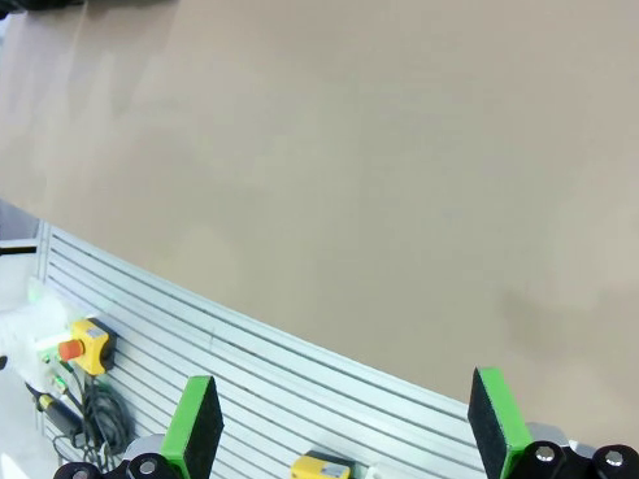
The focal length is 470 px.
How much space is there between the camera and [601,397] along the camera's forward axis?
13.70 inches

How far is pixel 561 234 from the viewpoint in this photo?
0.362 m

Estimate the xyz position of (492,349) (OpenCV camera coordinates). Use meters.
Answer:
(0.153, 0.098, 0.392)

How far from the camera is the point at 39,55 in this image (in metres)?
0.686

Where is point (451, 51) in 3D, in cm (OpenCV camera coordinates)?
(11.8, -17.1, 39.4)

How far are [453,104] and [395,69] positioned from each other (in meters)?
0.066

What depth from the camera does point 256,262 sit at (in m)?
0.496

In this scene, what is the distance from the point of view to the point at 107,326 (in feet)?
2.691

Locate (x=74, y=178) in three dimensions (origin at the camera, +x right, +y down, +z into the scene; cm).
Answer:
(-36.4, -9.1, 63.5)

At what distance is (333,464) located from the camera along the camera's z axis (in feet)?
1.924

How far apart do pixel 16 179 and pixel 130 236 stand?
13.59 inches

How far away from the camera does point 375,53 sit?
16.75 inches

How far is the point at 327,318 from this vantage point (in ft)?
1.515

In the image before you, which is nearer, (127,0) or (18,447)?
(127,0)

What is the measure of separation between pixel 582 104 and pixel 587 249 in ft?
0.406

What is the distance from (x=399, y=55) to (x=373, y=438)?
0.473 meters

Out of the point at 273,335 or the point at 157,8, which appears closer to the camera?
the point at 157,8

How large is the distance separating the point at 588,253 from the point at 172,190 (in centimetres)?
45.1

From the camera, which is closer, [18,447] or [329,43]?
[329,43]

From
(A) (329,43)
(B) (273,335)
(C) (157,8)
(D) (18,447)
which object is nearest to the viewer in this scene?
(A) (329,43)

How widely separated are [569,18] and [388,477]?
0.581m

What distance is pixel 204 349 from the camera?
0.714 meters

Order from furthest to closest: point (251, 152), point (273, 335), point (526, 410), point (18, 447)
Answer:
point (18, 447), point (273, 335), point (251, 152), point (526, 410)
